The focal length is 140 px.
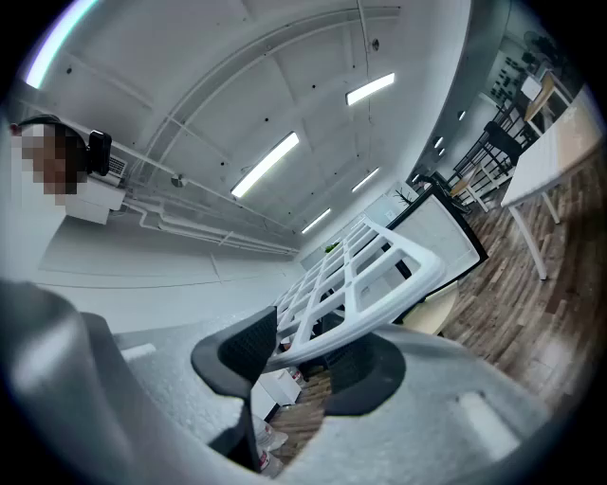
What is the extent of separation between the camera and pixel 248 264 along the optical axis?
3.352 metres

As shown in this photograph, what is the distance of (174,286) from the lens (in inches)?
62.88

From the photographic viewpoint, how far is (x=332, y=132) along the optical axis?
2997 mm

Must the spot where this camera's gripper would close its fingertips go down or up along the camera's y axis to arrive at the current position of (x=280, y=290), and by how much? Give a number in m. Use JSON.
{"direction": "down", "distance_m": 1.276}

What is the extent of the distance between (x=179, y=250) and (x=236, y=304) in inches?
54.55

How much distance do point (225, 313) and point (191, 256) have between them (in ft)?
3.825

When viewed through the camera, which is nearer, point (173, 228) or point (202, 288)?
point (173, 228)

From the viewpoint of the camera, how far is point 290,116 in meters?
2.162

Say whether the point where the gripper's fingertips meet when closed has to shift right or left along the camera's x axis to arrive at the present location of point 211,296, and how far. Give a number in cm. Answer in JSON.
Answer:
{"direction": "left", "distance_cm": 148.8}

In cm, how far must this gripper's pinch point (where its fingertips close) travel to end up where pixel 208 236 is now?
258.8

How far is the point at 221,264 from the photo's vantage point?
2632mm

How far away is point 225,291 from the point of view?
2293mm

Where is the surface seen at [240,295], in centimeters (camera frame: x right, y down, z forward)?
(-120.6, 104.9, 250.6)

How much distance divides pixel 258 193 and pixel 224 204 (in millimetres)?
860

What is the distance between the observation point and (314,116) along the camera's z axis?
7.880 feet

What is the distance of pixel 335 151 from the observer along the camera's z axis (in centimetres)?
362.8

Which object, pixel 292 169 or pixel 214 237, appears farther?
pixel 292 169

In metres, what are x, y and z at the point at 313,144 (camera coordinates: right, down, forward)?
(0.241, -2.305, 3.033)

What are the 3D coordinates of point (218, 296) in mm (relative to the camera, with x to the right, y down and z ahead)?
(-1427, 954, 2105)

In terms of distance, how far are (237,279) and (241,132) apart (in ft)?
9.027

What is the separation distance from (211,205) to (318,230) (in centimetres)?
404.1

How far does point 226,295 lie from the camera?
225.6 cm

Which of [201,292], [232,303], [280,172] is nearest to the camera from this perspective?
[201,292]

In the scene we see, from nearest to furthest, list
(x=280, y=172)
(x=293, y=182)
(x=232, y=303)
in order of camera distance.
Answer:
(x=232, y=303)
(x=280, y=172)
(x=293, y=182)

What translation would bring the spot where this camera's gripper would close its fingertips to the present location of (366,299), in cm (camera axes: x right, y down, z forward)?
(46.5, 37.9, 83.5)

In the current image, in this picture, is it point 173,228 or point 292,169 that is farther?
point 292,169

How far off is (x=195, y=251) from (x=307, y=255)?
13.310 ft
